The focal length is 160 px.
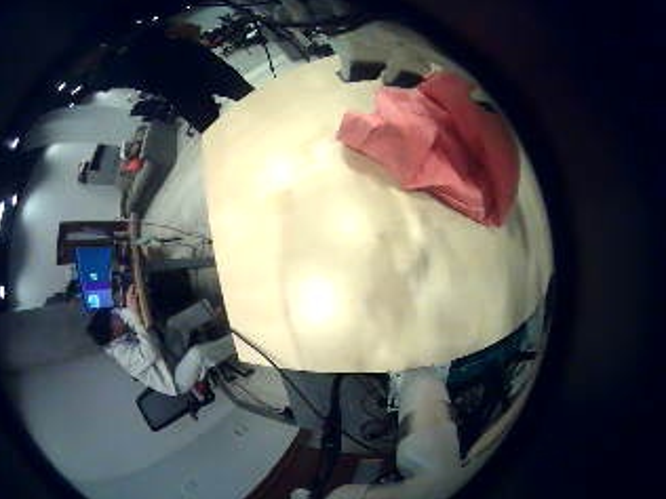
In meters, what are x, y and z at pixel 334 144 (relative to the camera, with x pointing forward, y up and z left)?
(0.281, 0.197, -0.016)

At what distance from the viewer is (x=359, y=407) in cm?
37.1

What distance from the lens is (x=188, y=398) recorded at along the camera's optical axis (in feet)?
1.77

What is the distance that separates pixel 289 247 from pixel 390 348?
0.840 ft

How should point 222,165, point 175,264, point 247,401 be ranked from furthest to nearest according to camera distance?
point 247,401, point 175,264, point 222,165

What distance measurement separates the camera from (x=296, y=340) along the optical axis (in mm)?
277

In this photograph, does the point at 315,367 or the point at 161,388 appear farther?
the point at 161,388

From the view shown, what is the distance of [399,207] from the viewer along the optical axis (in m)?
0.26

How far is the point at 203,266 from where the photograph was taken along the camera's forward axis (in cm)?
88.7

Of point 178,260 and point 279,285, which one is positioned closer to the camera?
point 279,285

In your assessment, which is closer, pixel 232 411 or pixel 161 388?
pixel 161 388

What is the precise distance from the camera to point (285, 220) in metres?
0.29

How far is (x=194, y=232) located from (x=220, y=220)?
5.081 feet

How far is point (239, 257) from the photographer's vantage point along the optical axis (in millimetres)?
313

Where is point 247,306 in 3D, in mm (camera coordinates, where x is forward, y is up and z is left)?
(303, -129, 187)

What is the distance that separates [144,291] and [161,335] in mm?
967

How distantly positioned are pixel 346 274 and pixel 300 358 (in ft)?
0.65

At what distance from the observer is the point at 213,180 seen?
0.34 meters

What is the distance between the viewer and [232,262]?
31.6cm

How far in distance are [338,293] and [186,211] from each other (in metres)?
2.13

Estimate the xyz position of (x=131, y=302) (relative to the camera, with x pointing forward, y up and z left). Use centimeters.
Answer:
(35.8, -26.1, 110.3)

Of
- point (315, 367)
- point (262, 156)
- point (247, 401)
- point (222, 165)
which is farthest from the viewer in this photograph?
point (247, 401)

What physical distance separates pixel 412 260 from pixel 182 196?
8.003 feet
